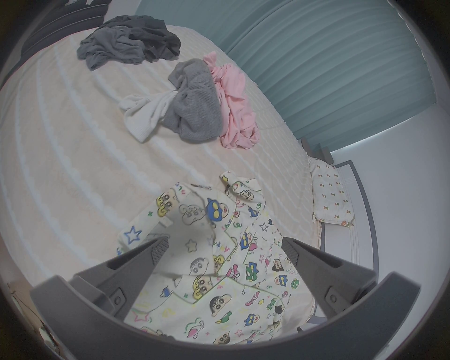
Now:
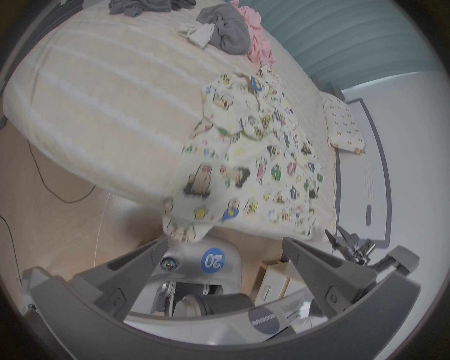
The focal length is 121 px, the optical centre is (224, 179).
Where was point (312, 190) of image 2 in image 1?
[279, 306]
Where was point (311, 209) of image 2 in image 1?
[275, 323]
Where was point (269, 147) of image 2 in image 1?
[214, 300]
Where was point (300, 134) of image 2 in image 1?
[274, 249]
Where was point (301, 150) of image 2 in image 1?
[273, 269]
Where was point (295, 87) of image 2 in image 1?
[281, 168]
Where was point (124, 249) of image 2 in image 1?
out of view
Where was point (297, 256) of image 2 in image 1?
on the gripper
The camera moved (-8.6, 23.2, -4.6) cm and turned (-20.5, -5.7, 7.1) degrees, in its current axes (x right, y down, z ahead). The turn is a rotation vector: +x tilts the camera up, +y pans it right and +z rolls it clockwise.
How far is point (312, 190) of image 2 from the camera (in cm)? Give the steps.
In image 1: (279, 306)
Lens distortion: too large to triangulate
Estimated depth ~ 40.3 cm
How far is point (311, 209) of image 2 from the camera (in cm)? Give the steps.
In image 1: (275, 323)
Lens distortion: too large to triangulate
Estimated depth ~ 41.1 cm
